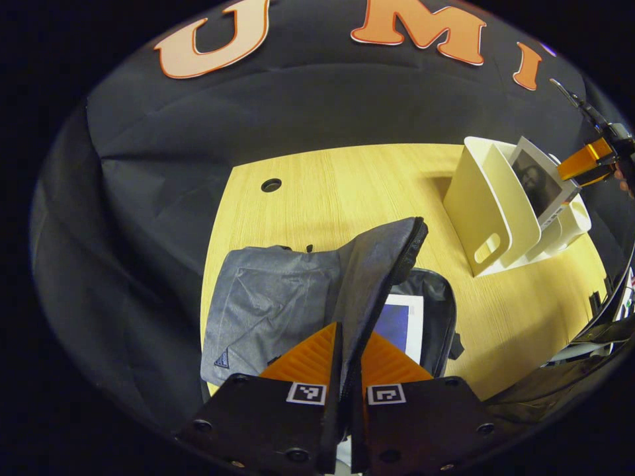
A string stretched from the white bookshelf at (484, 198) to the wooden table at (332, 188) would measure 35.3cm.
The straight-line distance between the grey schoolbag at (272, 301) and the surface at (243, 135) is 51.3cm.
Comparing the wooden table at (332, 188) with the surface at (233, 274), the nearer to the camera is the surface at (233, 274).
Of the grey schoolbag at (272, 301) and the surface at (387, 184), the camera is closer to the grey schoolbag at (272, 301).
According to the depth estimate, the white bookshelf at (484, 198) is 27.1cm from the camera.
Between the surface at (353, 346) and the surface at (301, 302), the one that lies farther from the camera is the surface at (301, 302).
